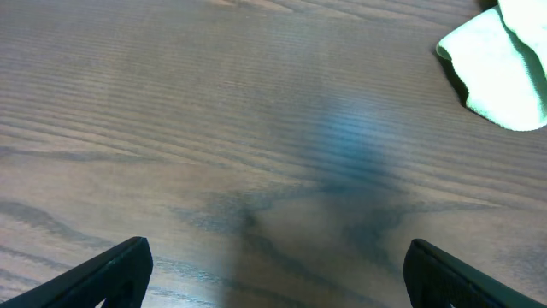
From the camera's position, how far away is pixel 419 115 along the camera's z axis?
22.9 cm

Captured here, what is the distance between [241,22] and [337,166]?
6.86 inches

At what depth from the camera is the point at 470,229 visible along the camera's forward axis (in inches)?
7.45

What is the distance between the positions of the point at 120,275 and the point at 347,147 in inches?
6.87

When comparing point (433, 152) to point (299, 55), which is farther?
point (299, 55)

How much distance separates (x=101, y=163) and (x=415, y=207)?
0.233 metres

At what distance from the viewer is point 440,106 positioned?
0.764 feet

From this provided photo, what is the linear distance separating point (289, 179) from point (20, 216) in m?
0.189

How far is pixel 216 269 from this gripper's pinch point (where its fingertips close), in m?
0.099

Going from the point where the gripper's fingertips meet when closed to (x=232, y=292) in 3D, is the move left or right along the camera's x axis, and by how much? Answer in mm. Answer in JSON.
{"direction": "left", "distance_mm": 26}

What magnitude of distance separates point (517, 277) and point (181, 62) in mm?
300

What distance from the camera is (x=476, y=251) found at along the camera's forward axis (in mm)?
183

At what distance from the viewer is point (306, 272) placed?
0.178m

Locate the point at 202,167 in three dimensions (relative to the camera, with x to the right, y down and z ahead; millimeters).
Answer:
(-55, 9, 208)

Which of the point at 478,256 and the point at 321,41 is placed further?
the point at 321,41

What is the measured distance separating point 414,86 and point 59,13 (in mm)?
355

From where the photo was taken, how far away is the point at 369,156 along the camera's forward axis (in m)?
0.212

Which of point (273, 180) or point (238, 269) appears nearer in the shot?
point (238, 269)

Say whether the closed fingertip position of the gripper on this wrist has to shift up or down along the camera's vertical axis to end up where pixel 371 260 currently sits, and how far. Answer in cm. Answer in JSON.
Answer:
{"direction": "down", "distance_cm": 3.5}

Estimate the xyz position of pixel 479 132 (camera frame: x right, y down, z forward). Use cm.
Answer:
(16.5, -1.8, 22.2)

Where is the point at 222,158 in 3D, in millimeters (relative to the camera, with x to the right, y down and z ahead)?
(-40, 3, 211)

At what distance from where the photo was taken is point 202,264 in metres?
0.179

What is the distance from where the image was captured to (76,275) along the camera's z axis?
0.214 feet

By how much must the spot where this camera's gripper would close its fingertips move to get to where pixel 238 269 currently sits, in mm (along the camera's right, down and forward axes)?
(-22, 40, 83)

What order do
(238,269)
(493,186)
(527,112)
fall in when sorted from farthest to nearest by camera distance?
(527,112) → (493,186) → (238,269)

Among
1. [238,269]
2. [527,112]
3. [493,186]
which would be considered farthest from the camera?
[527,112]

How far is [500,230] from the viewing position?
0.189 metres
